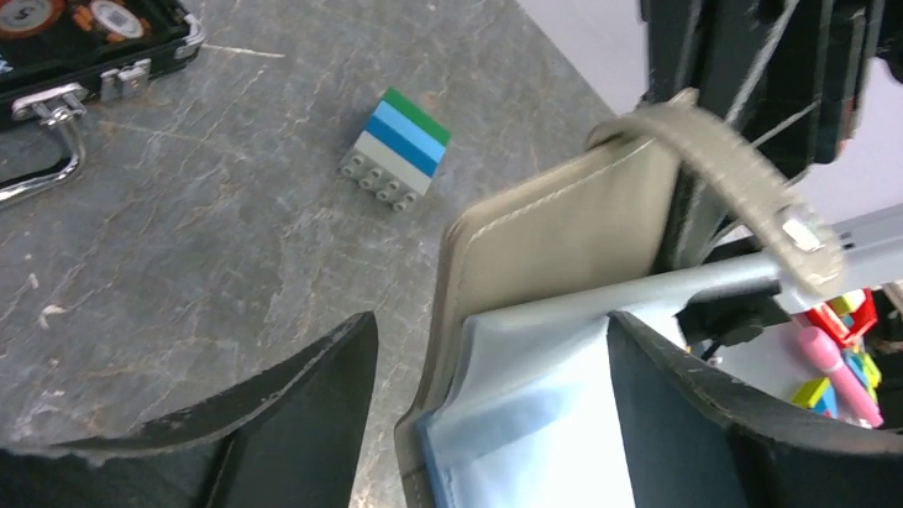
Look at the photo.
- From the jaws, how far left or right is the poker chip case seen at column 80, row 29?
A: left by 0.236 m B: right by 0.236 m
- A
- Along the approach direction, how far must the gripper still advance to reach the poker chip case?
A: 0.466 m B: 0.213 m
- B
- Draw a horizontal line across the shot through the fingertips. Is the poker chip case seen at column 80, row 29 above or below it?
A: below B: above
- B
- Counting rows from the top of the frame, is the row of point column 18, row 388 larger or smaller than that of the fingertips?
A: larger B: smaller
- A
